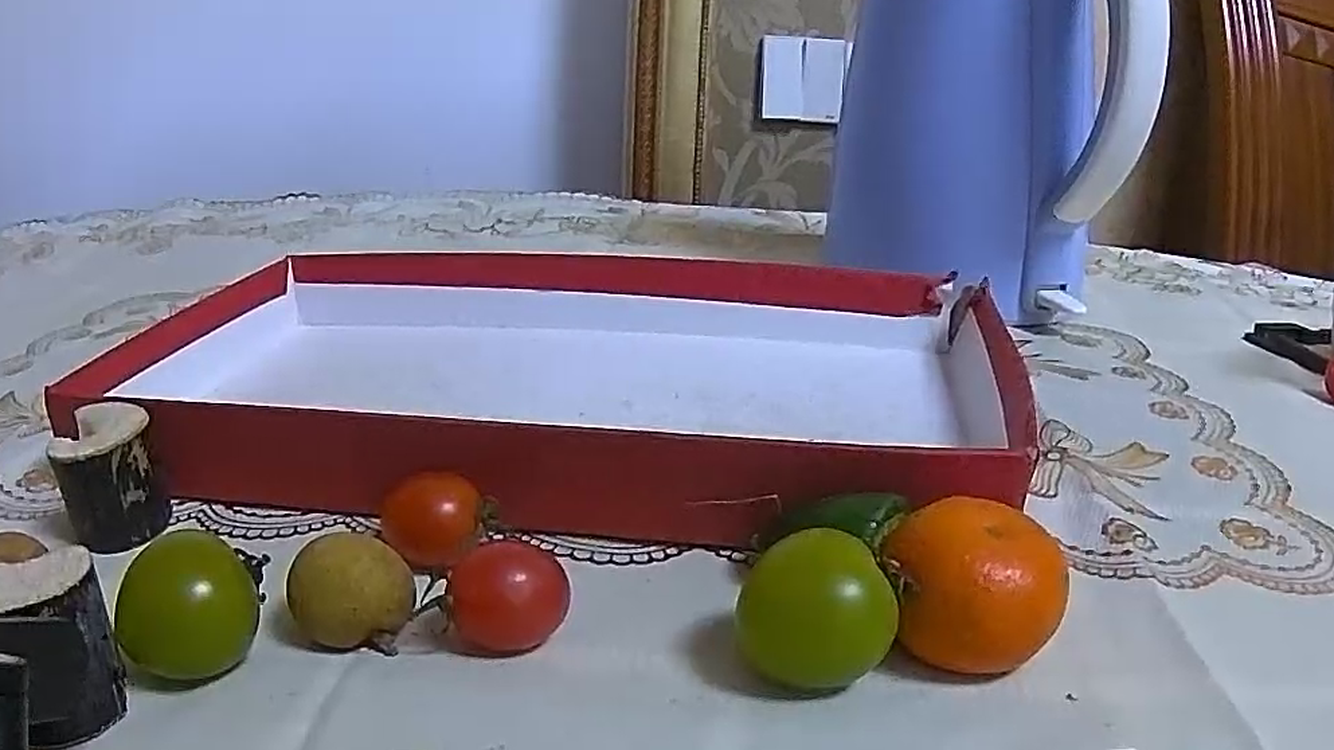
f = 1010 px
Going by the picture, should the blue kettle at (977, 157) be shifted right or left to make it less off-centre?
left
Say someone nudges the blue kettle at (977, 157) straight toward the middle of the picture. Would it slide left or right?
left
If the camera fired its flash, would the blue kettle at (977, 157) catch less of that light than the green fruit at (820, 606)?
yes
Tearing strips off a print of this image starting at its bottom, which of the blue kettle at (977, 157) or the green fruit at (820, 606) is torn away first?
the green fruit
